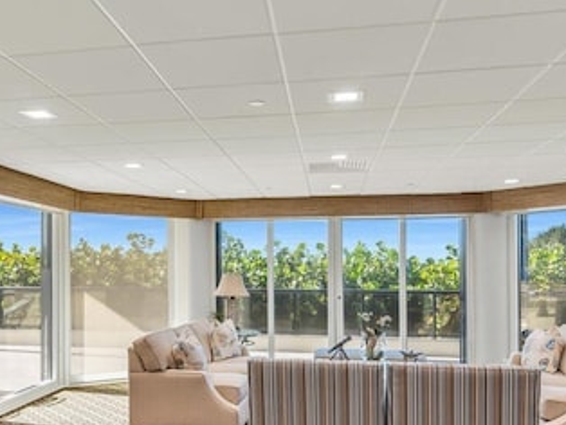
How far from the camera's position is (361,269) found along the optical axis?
28.9ft

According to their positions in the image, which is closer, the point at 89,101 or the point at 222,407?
the point at 89,101

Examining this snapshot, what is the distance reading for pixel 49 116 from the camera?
3.92 meters

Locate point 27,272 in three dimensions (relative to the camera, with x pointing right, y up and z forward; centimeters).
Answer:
(-300, -70, 669)

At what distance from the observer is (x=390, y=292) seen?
345 inches

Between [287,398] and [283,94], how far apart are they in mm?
1874

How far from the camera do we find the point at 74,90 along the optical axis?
135 inches

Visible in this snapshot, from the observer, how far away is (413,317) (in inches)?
345

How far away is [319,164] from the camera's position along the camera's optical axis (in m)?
6.11

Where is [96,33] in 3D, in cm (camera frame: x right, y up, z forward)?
(-82, 78, 265)

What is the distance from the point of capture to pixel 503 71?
11.3ft

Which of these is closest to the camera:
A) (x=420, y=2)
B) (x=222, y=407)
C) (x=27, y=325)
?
(x=420, y=2)

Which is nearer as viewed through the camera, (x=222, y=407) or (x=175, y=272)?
(x=222, y=407)

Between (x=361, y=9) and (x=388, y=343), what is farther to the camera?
(x=388, y=343)

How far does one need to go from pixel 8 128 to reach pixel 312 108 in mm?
2172

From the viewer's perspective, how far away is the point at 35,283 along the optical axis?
6.83 metres

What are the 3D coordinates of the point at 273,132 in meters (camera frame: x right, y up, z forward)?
(-0.10, 0.59, 4.66)

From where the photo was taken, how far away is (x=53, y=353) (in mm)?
7094

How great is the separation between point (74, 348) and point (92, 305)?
631mm

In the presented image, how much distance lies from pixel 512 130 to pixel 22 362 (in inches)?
219

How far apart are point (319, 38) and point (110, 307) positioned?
6011 mm

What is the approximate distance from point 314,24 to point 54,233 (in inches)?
218

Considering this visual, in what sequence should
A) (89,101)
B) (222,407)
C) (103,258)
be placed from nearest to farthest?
(89,101)
(222,407)
(103,258)
